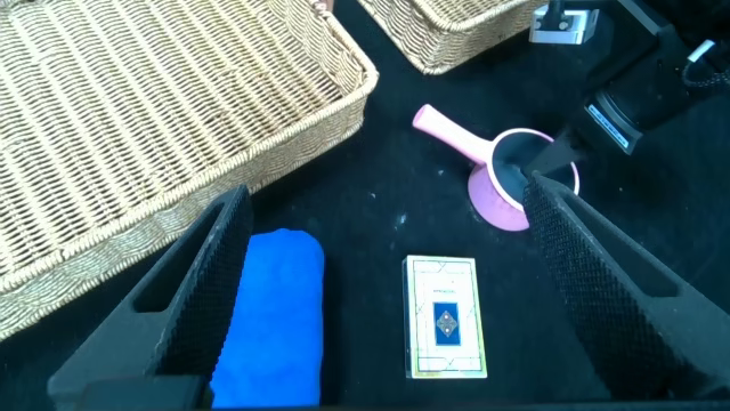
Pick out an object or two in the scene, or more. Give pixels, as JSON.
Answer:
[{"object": "cup", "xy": [519, 182]}]

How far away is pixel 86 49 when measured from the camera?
0.352m

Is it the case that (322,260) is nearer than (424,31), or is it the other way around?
(322,260)

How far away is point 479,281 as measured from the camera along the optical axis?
1.080 ft

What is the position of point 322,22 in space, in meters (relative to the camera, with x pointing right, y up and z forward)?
(-0.033, 0.170, 0.343)

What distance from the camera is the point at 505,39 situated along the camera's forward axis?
460 mm

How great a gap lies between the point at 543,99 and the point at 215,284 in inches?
17.59

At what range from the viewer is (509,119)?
410 mm

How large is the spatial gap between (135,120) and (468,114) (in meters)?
0.331

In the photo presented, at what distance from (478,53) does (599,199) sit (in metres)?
0.214

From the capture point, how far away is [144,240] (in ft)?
0.897

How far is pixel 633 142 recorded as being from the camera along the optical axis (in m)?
0.268

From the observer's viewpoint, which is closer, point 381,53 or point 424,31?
point 424,31

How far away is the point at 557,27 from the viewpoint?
0.920ft

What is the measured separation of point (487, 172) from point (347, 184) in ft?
0.410

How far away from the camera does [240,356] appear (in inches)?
9.24

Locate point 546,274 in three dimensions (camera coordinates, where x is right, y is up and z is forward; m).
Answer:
(0.177, -0.066, 0.343)

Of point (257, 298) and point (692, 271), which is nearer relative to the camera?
point (257, 298)
